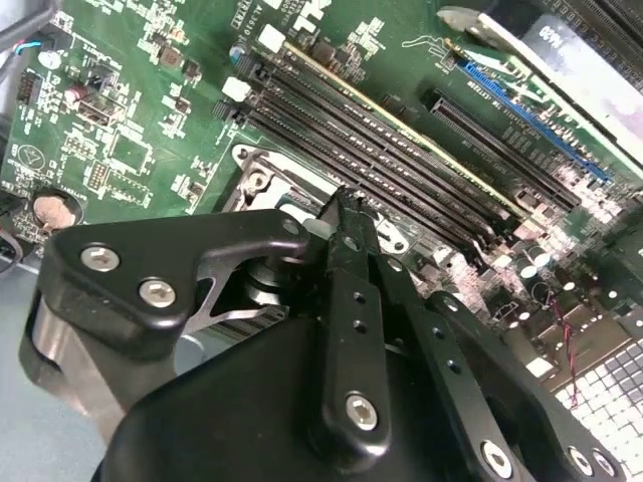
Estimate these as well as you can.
(1) Which is nearer to the camera, would you say: the spot at pixel column 225, row 257 or the spot at pixel column 385, row 158?
Solution: the spot at pixel column 225, row 257
(2) Estimate depth: the spot at pixel column 163, row 122.
Solution: approx. 18.0 cm
(3) Between the spot at pixel column 91, row 70 and the spot at pixel column 354, row 393, which is further from where the shot was taken?
Solution: the spot at pixel column 91, row 70
(4) Estimate how far from the lens the spot at pixel column 349, row 180 is.
Solution: approx. 19.1 cm
(5) How much distance separates the camera from the spot at pixel column 564, row 45?
Solution: approx. 9.9 cm
